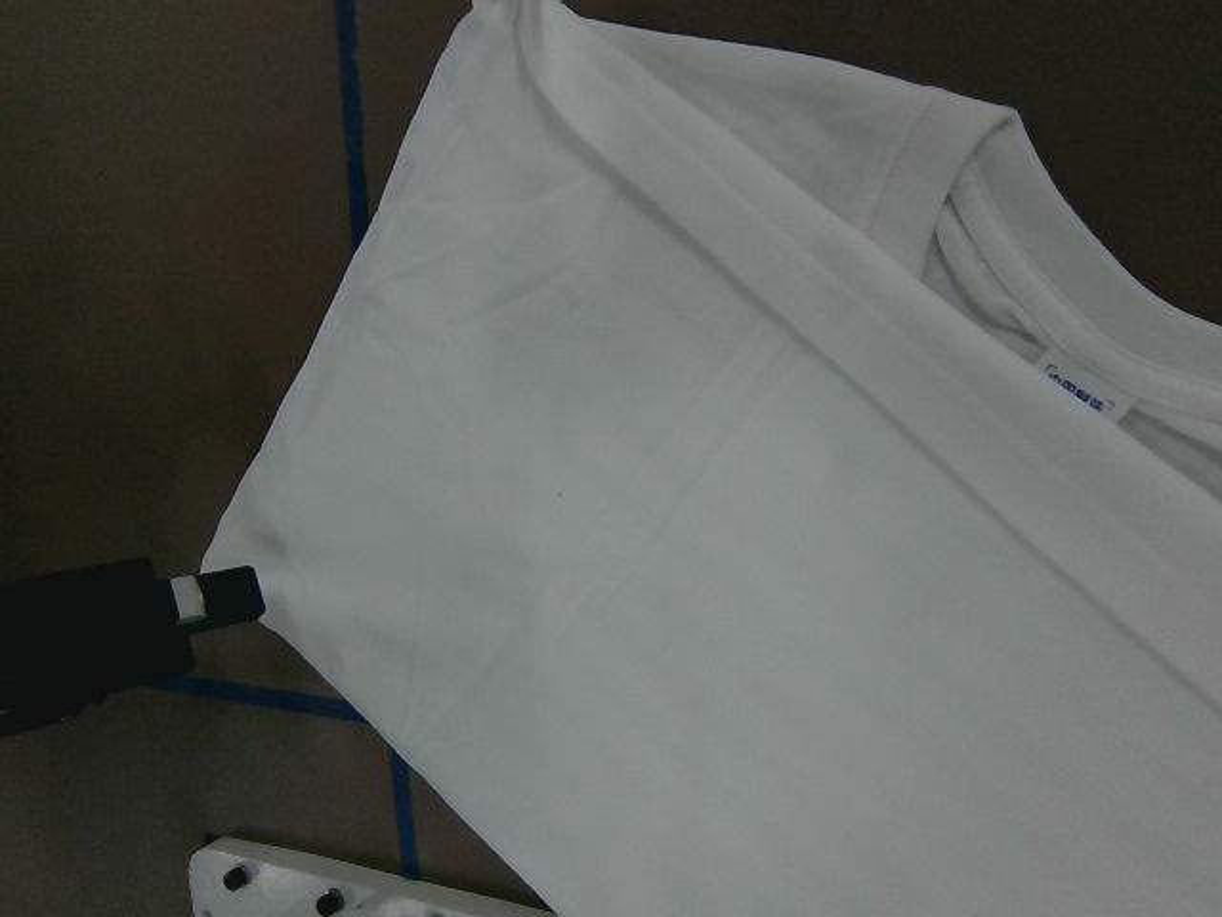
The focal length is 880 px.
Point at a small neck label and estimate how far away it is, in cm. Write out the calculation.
Position in the image: (1072, 377)
Endpoints: (1039, 358), (1125, 412)
Apparent size = sqrt((1125 - 1039)^2 + (412 - 358)^2) = 102 px
Real size ≈ 3.0 cm
Depth = focal length * real size / apparent size = 880 * 3.0 / 102 = 25.9 cm
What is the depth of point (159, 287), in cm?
43.0
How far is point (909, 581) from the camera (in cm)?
30.7
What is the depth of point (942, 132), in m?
0.28
